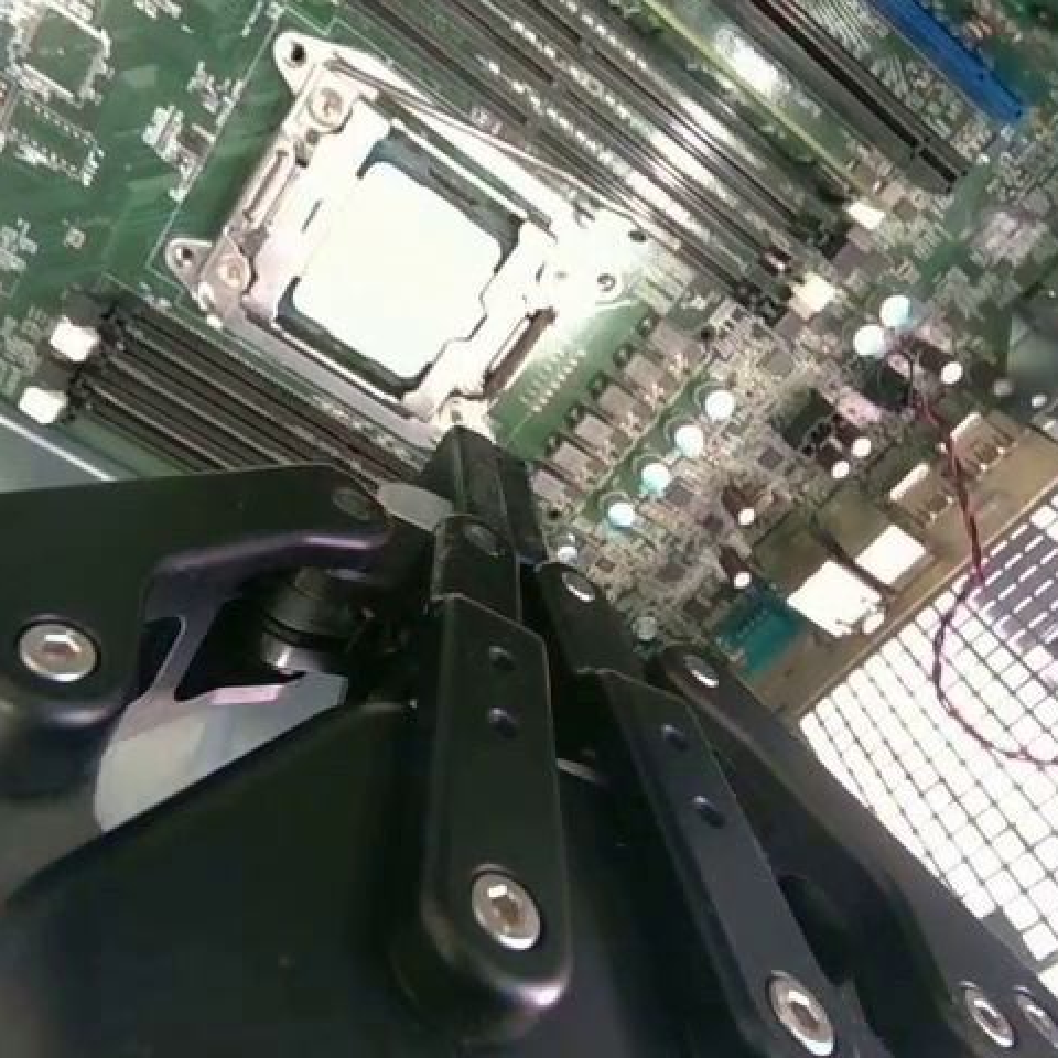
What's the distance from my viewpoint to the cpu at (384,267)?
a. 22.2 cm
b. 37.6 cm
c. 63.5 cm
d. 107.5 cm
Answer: a
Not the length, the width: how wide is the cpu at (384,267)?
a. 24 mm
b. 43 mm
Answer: b
